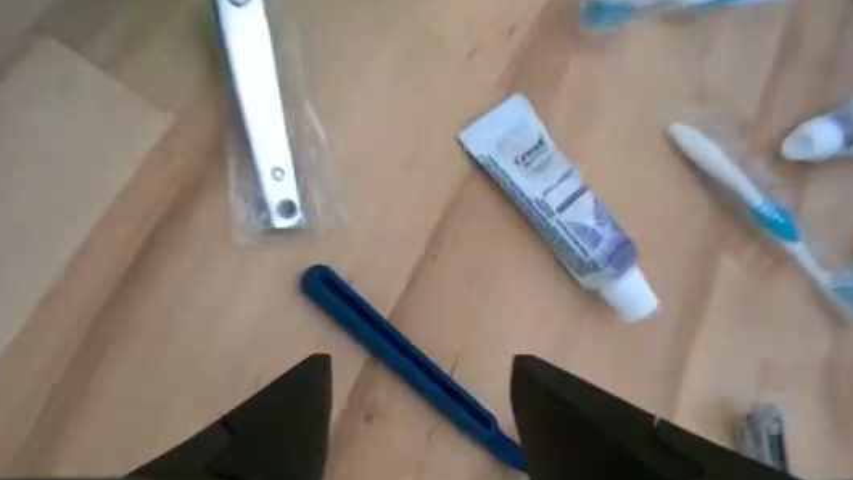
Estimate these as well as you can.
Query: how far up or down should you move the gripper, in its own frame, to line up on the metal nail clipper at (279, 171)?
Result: Move 3.4 cm up.
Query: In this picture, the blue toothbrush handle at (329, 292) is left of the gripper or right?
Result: Confirmed: left.
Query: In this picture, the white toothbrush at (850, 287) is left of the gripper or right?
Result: Confirmed: right.
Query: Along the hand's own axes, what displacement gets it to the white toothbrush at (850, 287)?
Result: Move the gripper 23.9 cm right, 3.6 cm down and 16.1 cm forward.
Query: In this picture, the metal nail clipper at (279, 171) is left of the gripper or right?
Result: Confirmed: left.
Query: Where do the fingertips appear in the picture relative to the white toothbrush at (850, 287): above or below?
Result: In the picture, the fingertips are below the white toothbrush at (850, 287).
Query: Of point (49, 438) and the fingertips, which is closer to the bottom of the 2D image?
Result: Point (49, 438) is nearer the bottom of the 2D image than the fingertips.
